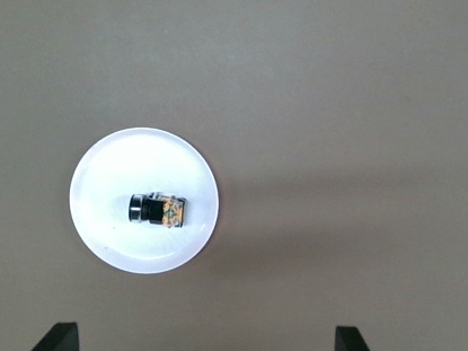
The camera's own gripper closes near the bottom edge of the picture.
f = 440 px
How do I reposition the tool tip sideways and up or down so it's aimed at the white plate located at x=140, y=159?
left by 11.0 centimeters / up by 3.7 centimeters
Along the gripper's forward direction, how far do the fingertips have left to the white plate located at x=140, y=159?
around 39.5 centimeters
